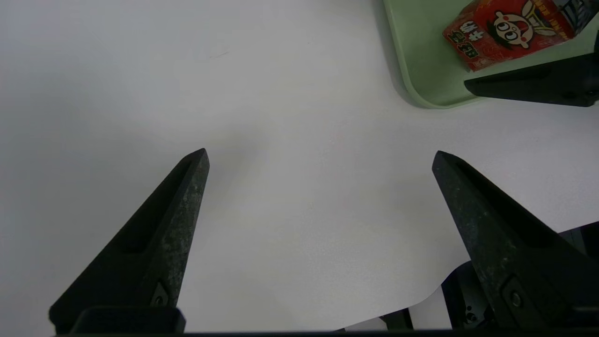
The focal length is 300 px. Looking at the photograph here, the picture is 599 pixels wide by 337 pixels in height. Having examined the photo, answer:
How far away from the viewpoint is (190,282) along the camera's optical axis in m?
0.258

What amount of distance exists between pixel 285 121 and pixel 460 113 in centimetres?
16.0

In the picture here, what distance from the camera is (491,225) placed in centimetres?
9.0

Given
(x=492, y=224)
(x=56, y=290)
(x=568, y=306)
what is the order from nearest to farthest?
1. (x=568, y=306)
2. (x=492, y=224)
3. (x=56, y=290)

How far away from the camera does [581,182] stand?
0.282m

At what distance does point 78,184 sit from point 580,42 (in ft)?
1.533

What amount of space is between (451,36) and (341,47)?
94 mm

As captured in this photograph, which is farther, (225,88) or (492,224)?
(225,88)

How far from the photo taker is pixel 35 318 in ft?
0.814

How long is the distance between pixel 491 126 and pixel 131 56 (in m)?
0.325

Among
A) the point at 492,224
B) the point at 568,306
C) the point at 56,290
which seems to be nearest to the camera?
the point at 568,306

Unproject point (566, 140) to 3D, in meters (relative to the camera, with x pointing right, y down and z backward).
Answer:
(0.251, -0.028, -0.281)

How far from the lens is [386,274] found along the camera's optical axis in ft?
0.884

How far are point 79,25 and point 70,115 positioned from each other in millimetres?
77

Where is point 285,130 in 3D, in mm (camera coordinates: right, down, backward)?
(-12, -35, -263)

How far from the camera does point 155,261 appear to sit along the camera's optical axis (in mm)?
75

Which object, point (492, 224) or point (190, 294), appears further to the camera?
point (190, 294)

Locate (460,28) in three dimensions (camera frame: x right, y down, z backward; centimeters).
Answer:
(13.1, -11.6, -24.4)

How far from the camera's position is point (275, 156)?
263 millimetres

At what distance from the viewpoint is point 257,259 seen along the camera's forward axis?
0.858ft

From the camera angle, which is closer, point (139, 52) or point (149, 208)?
point (149, 208)

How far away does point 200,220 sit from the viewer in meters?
0.258

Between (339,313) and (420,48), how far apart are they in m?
0.247
